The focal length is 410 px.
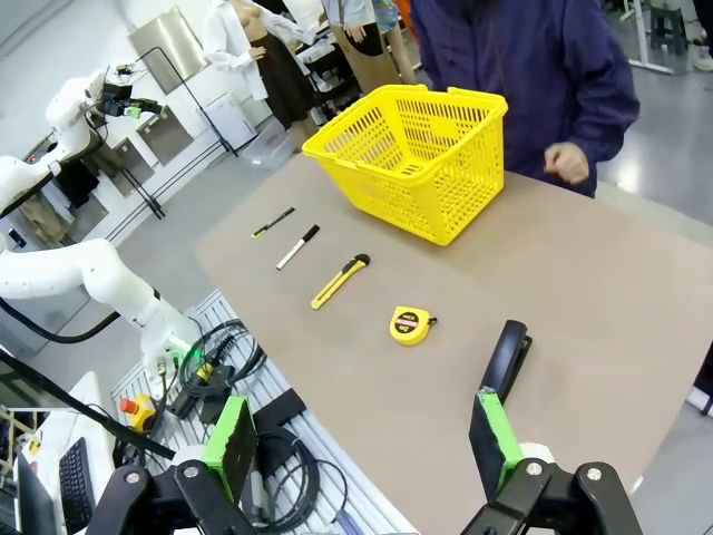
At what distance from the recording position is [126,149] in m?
3.539

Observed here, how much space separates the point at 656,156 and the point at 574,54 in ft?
5.085

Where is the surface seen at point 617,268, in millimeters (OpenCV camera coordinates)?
(398, -18, 506)

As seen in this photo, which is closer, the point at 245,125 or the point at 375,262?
the point at 375,262

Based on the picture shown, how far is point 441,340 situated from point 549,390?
0.192 meters

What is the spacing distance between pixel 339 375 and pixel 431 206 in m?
0.320

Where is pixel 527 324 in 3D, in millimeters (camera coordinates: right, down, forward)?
(261, 65, 546)

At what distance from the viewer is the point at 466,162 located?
1.921 feet

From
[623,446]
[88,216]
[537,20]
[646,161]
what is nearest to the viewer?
[623,446]

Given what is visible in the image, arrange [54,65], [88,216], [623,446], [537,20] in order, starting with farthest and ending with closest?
[88,216], [54,65], [537,20], [623,446]

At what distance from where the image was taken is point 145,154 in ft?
12.007

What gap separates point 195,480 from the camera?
8.8cm

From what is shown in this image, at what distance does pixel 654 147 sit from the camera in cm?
156.5

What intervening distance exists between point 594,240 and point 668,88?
2.266 metres

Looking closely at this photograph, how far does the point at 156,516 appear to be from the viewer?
0.277ft

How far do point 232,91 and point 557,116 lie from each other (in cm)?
383.8

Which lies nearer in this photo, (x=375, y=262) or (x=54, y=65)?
(x=375, y=262)

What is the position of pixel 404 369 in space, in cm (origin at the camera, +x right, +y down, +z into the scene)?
(9.1, 13.9, 62.0)

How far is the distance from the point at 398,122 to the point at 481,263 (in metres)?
0.377

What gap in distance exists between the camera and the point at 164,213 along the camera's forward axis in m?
3.991

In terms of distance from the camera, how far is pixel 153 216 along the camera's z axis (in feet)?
13.427

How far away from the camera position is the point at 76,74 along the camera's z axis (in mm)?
2850

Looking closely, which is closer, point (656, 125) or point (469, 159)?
point (469, 159)
